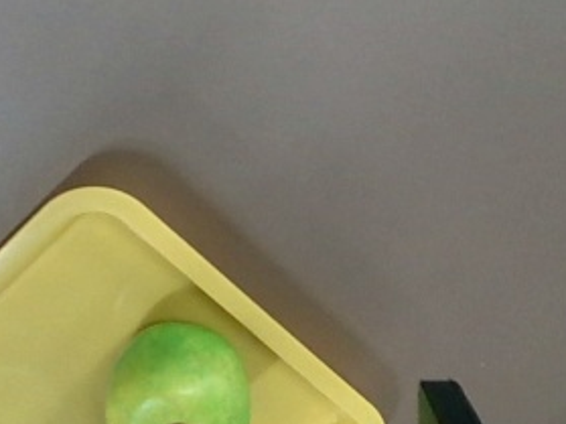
The spot at pixel [76, 173] has a depth from the camera of 43.8cm.
The z-distance from the camera to the spot at pixel [49, 86] is 41.5cm.
The z-distance from the camera to the spot at pixel [25, 323] is 46.6cm.
The spot at pixel [429, 356] sits 52.0cm from the camera.
From the lens, the spot at pixel [562, 368] is about 53.8cm away.
Of the spot at pixel [126, 339] and the spot at pixel [232, 25], the more remote from the camera is the spot at pixel [126, 339].
